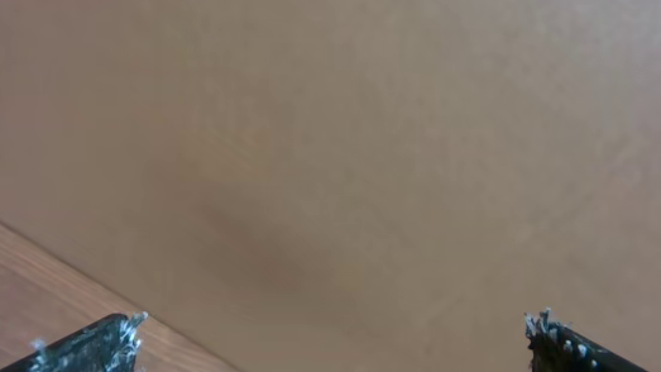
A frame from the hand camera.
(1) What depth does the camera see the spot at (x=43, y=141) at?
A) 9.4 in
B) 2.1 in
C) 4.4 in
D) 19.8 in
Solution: D
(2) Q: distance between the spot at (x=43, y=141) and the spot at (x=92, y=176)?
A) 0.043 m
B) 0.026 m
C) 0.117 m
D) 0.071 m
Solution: D
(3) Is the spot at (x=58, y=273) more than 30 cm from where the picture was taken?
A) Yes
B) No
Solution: A
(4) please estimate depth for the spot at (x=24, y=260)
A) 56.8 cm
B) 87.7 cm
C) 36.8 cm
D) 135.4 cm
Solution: A
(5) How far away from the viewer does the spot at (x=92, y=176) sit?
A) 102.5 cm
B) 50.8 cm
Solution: B
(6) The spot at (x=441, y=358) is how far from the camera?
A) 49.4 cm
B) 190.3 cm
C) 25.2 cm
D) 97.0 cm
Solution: A
